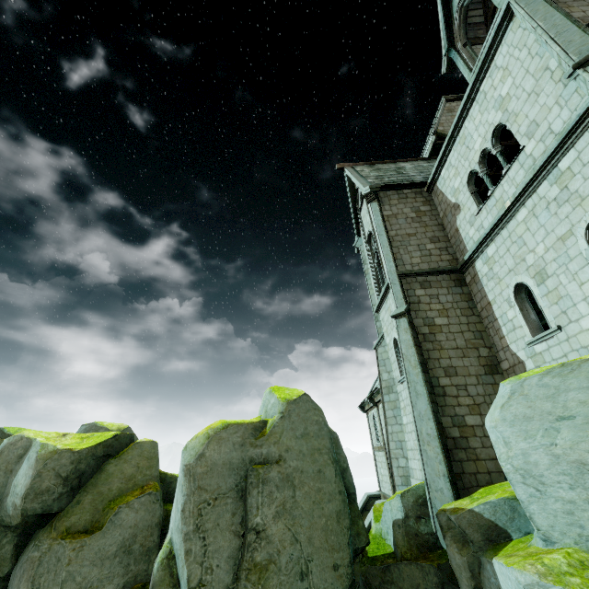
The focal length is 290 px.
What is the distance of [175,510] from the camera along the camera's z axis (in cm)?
689

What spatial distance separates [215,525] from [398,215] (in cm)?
1464

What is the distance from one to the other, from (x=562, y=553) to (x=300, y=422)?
5.50m

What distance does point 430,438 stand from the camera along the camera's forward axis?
9.96 meters

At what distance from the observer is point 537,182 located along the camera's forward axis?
8.98m

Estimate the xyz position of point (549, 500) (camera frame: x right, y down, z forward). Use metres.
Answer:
(4.52, 3.64, 5.21)

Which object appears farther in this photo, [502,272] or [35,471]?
[502,272]

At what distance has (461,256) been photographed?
13.5m

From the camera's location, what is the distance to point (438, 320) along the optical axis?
12.5 m

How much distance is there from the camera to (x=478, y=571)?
261 inches

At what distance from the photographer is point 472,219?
1248 cm

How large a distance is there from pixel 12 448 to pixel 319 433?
861cm

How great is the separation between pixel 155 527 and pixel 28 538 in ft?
10.1

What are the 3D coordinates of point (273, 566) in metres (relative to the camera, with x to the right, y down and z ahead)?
(-0.43, 5.67, 6.14)

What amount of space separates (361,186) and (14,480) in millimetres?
18212

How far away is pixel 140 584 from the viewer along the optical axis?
7262mm

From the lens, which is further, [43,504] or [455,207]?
[455,207]

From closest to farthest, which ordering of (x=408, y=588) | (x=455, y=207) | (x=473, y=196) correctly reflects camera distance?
1. (x=408, y=588)
2. (x=473, y=196)
3. (x=455, y=207)

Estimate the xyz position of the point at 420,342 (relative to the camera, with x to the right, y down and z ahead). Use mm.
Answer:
(5139, 1976, 12047)

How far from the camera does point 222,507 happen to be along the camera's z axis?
666 cm

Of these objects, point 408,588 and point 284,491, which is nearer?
point 284,491

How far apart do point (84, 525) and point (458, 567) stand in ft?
30.8

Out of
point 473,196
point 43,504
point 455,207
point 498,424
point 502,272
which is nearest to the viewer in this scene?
point 498,424
